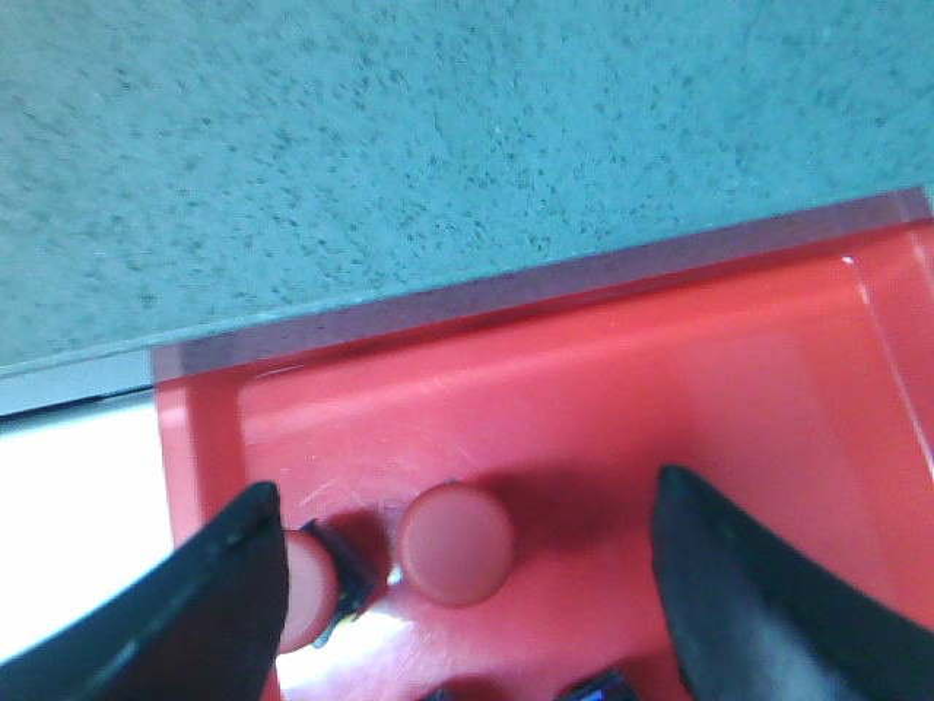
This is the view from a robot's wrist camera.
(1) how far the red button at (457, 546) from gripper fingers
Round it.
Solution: about 12 centimeters
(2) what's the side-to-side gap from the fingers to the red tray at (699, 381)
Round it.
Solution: right: 10 centimeters
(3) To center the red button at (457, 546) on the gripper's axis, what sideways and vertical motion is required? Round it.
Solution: left: 1 centimeter / down: 7 centimeters
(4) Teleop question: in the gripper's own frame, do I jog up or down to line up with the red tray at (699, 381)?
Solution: down
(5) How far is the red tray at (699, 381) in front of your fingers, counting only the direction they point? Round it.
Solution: about 19 centimeters
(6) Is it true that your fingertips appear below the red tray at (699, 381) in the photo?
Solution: yes
